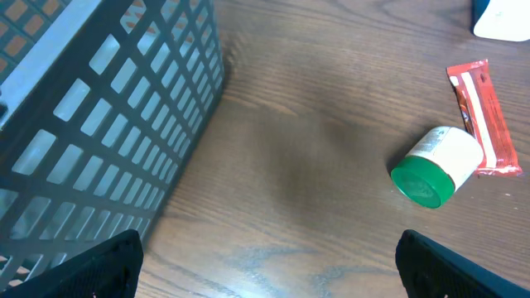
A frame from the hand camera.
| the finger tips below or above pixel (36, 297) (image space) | above |
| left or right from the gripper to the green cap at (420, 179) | right |
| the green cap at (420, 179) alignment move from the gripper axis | right by 17 cm, then down by 9 cm |
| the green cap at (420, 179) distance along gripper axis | 19 cm |
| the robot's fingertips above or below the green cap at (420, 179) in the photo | below |
